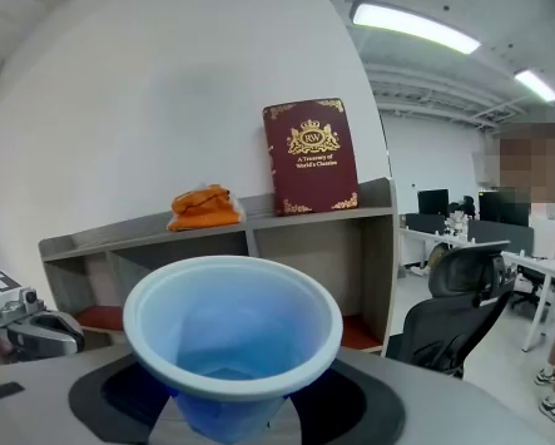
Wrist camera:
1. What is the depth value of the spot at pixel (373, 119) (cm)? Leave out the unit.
43.9
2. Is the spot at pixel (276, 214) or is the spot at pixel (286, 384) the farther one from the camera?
spot at pixel (276, 214)
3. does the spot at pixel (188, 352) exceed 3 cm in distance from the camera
yep
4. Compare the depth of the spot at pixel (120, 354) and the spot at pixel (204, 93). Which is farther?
spot at pixel (204, 93)
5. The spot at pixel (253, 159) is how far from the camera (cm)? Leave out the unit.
42.8
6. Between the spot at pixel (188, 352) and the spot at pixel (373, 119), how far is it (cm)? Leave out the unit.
56.2
